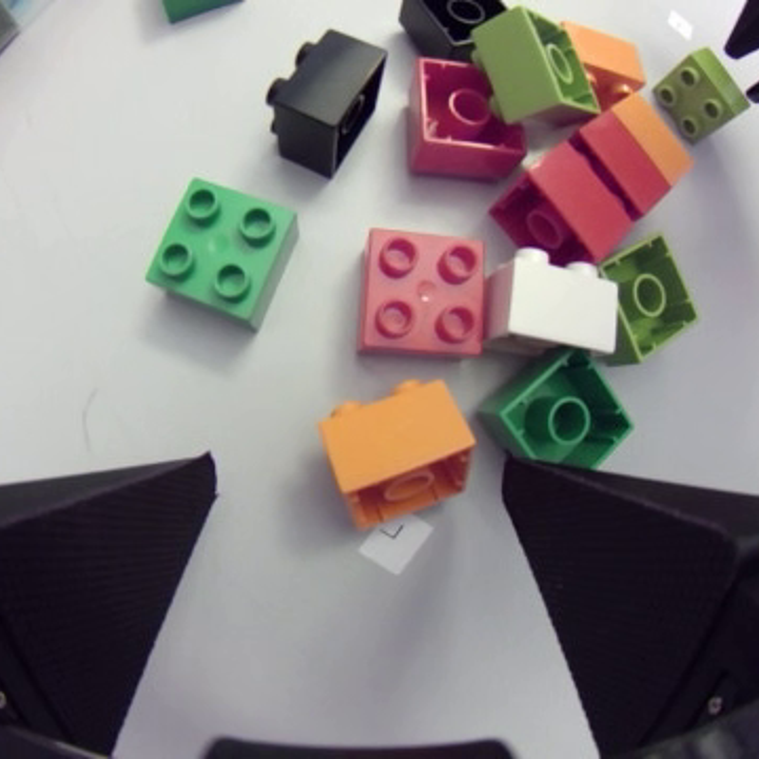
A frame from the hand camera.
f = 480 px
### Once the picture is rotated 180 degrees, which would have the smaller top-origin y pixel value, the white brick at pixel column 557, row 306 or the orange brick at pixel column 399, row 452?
the orange brick

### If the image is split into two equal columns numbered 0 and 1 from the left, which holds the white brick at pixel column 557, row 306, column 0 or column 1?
column 1

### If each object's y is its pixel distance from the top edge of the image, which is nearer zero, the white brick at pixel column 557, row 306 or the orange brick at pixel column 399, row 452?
the white brick

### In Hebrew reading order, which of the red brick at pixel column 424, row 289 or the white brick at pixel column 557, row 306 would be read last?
the red brick

